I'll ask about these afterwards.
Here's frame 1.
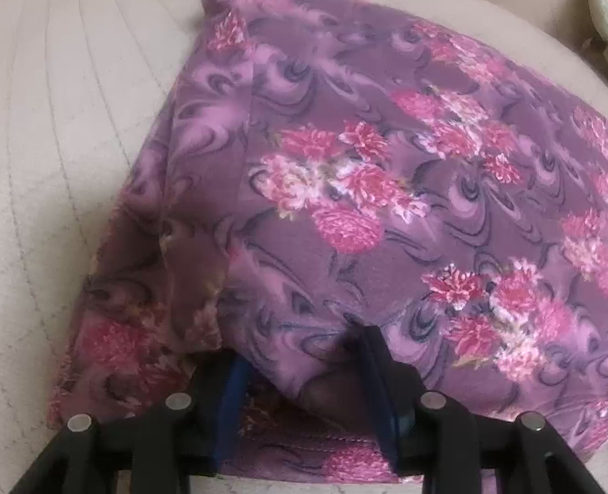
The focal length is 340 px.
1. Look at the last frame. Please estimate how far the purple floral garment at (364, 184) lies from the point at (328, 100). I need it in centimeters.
Close to 4.7 centimeters.
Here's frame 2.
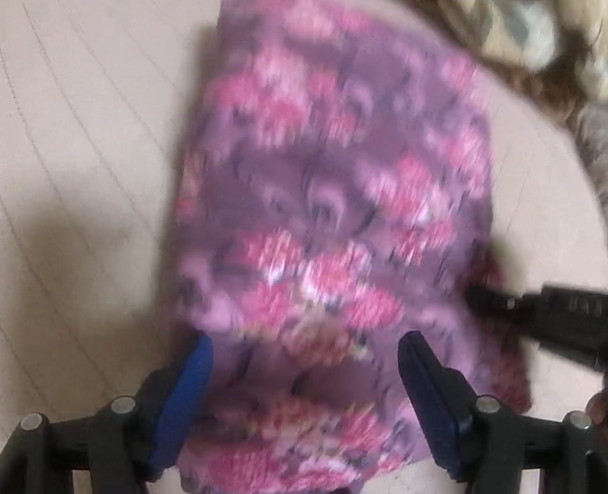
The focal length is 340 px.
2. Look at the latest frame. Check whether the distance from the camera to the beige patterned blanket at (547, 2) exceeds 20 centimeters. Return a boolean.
True
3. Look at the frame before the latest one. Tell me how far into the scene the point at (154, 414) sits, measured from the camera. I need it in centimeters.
6.8 centimeters, roughly.
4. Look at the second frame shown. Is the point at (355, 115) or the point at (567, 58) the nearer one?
I'd say the point at (355, 115).
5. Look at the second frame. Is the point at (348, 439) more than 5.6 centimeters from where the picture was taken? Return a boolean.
True
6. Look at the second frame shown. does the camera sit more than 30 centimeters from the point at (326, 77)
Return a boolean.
False
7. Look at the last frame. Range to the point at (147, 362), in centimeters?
Its depth is about 13.9 centimeters.
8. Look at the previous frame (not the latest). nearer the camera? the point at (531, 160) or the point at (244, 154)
The point at (244, 154) is closest.
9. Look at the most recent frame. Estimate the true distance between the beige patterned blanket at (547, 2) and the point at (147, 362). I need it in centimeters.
Somewhere around 56.2 centimeters.
